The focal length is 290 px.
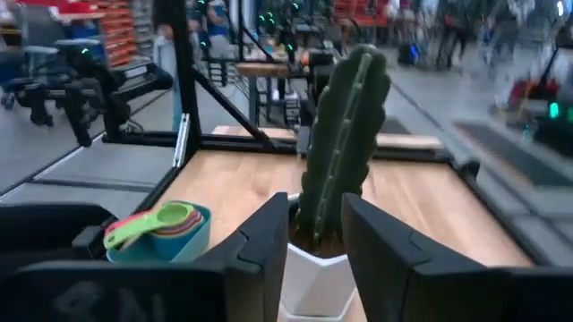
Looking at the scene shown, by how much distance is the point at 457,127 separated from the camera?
340.5cm

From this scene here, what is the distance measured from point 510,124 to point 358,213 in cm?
446.2

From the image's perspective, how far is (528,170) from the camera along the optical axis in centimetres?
256.4

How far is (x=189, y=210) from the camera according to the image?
1.574 feet

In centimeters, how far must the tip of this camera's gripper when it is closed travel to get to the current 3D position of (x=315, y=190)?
21.8

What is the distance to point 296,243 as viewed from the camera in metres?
0.362

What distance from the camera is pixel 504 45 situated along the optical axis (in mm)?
4003

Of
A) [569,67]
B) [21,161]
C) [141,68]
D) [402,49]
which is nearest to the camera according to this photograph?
[141,68]

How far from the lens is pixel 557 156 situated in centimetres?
281.0

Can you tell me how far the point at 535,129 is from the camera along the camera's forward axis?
3184mm

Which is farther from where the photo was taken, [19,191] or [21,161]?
[21,161]

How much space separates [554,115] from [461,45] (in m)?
2.320

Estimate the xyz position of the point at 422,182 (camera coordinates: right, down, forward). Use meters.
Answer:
(0.342, 0.056, 0.723)

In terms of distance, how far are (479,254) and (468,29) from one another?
543.1 centimetres

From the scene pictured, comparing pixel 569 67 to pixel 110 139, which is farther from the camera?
pixel 569 67

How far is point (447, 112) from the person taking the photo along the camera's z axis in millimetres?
3856

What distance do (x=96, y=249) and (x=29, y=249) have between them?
0.229 metres

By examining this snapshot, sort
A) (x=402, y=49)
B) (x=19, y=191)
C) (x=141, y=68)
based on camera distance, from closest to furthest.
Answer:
(x=141, y=68)
(x=19, y=191)
(x=402, y=49)

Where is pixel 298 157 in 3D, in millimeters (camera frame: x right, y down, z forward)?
(36, -5, 814)

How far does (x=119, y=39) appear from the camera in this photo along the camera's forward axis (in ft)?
9.972

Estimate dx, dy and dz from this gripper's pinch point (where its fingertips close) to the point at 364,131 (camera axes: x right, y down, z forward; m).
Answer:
(0.064, -0.045, 0.165)

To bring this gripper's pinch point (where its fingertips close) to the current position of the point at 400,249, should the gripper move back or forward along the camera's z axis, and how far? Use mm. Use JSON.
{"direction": "back", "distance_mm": 43}

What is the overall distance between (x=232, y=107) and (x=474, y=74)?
5.088m

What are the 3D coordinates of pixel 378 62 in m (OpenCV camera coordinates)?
(0.080, -0.085, 0.251)

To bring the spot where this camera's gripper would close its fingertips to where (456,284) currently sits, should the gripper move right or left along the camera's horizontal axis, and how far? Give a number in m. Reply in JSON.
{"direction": "right", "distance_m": 0.017}

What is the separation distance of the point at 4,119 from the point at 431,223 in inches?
153.55
